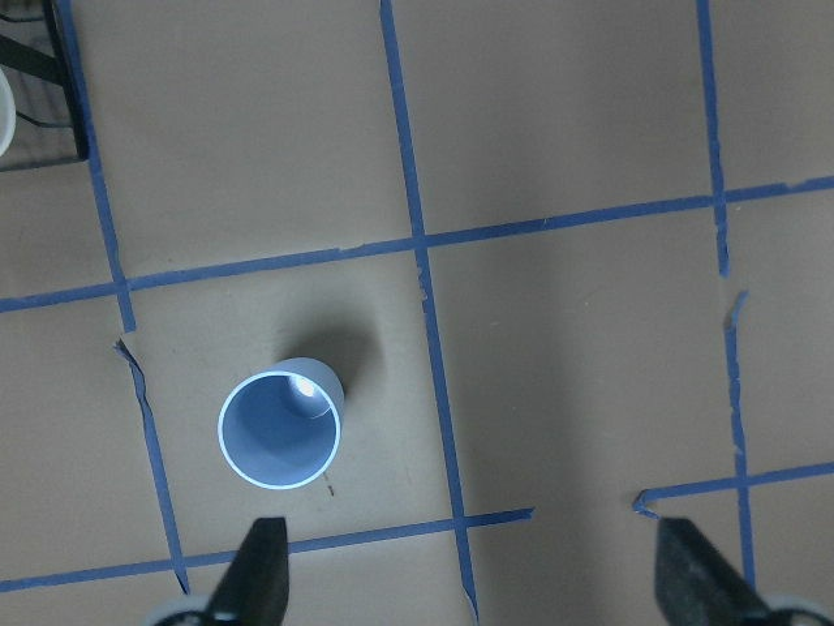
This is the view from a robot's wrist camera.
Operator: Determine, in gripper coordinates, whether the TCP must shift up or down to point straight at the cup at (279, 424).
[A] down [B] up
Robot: A
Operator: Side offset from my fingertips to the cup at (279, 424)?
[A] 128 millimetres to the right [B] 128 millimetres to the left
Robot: B
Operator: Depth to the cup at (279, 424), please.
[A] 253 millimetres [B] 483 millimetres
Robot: B
